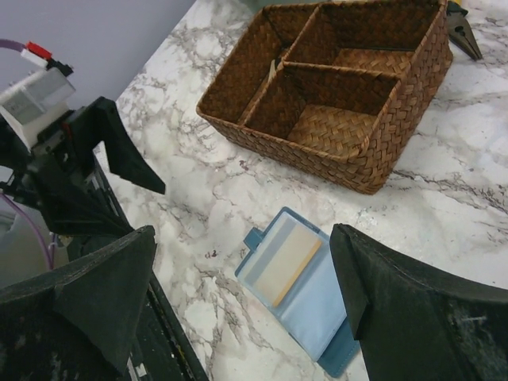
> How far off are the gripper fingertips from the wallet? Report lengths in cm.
19.4
